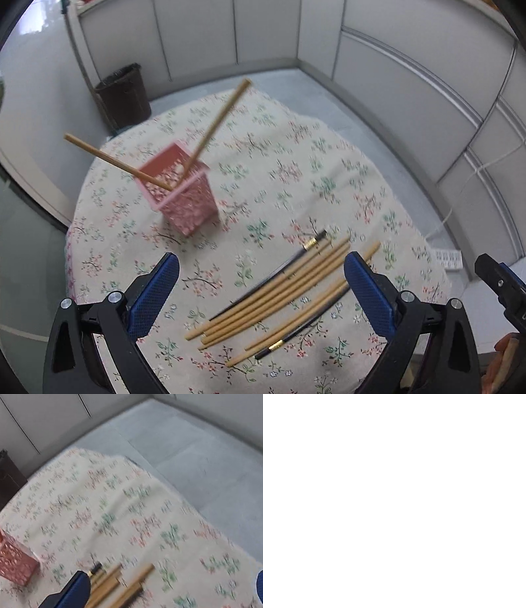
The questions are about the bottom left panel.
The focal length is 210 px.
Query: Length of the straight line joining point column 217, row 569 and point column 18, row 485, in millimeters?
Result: Around 1164 mm.
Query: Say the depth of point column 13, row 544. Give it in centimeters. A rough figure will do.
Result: Around 34 cm.
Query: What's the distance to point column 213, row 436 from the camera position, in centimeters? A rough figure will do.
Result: Around 82 cm.
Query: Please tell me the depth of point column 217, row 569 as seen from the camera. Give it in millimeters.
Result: Around 239 mm.
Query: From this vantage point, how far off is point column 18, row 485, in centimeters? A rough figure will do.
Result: Around 108 cm.
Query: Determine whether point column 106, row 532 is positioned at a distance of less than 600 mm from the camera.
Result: Yes.
